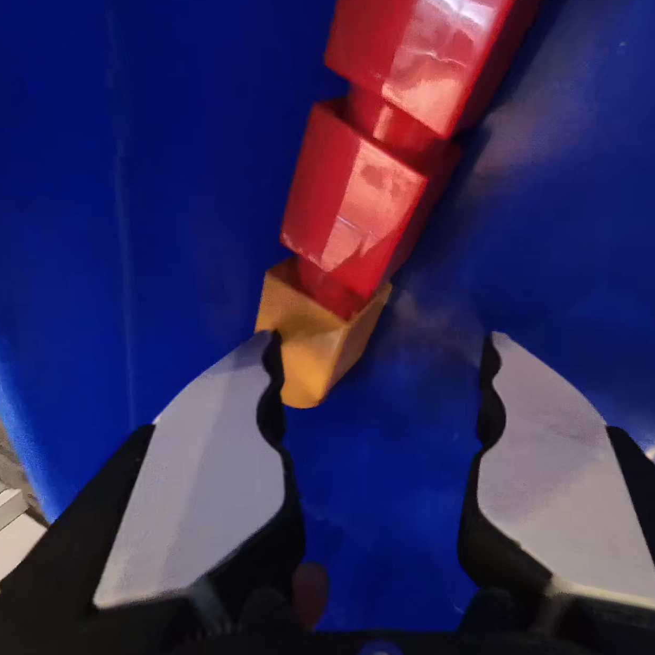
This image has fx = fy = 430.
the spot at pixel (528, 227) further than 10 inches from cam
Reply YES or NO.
NO
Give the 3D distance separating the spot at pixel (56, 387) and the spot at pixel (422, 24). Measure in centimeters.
Roughly 10.1 centimeters in a straight line.
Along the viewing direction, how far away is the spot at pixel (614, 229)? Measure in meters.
0.106 meters from the camera.
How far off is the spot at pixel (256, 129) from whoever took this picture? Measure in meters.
Estimated at 0.097 meters.
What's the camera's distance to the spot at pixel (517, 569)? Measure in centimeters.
Looks like 5.8 centimeters.
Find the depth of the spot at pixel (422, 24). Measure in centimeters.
8.2 centimeters, roughly.
